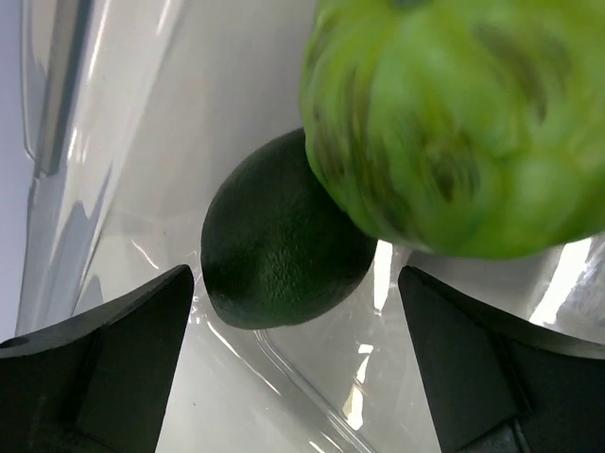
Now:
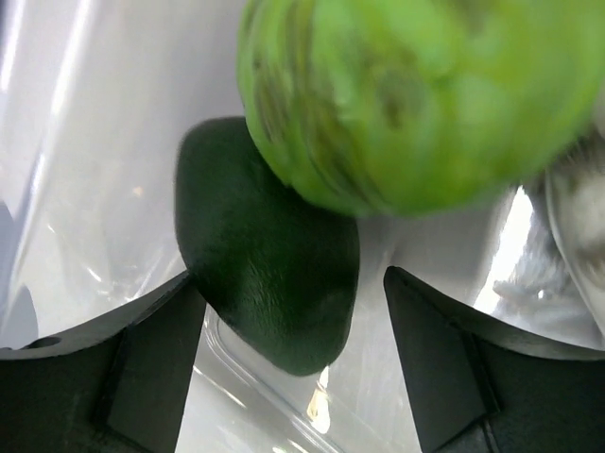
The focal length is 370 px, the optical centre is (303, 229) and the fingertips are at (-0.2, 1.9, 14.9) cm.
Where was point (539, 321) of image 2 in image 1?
out of view
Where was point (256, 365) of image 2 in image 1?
[295, 358]
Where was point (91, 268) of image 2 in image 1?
[151, 259]
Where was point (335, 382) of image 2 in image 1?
[372, 381]
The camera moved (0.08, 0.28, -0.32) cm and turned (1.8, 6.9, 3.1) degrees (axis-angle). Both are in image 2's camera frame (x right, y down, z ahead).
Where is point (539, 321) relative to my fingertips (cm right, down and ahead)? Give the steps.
In image 1: out of view, so can't triangulate
Depth by eye ≈ 13.4 cm
Right of the camera = (x - centre x) · depth / focal length = (539 - 303) · 13.4 / 370 = 8.5 cm
Down from the camera = (y - centre y) · depth / focal length = (321 - 229) · 13.4 / 370 = 3.3 cm
Offset = (right, down, depth) - fingertips = (8.5, 3.3, 13.4) - (-0.2, 1.9, 14.9) = (8.7, 1.4, -1.5) cm
Between the fingers? no
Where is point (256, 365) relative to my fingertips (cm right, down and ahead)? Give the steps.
In image 1: (295, 358)
Lens distortion: small
With the camera's turn undone = (295, 358) rotated by (-1.8, -6.9, -3.1) degrees = (257, 374)
Shift in y = 374 - 365 = 9 px, too small to triangulate
Depth by eye ≈ 20.6 cm
Right of the camera = (x - centre x) · depth / focal length = (256 - 303) · 20.6 / 370 = -2.6 cm
Down from the camera = (y - centre y) · depth / focal length = (365 - 229) · 20.6 / 370 = 7.6 cm
Offset = (right, down, depth) - fingertips = (-2.6, 7.6, 20.6) - (-0.2, 1.9, 14.9) = (-2.4, 5.7, 5.7) cm
Between the fingers? no
